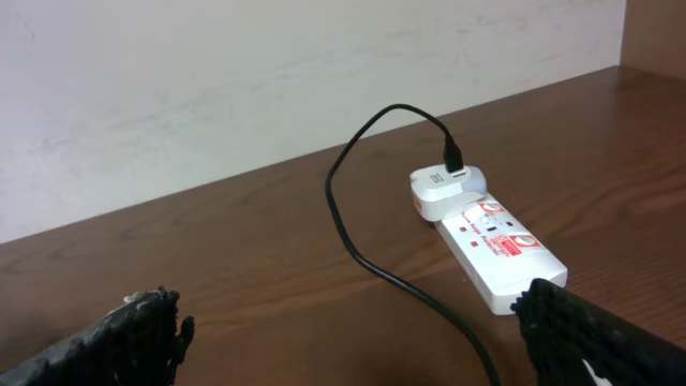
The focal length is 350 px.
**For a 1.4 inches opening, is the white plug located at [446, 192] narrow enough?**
No

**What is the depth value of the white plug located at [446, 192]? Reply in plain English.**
The white plug located at [446, 192] lies at roughly 13.1 inches from the camera.

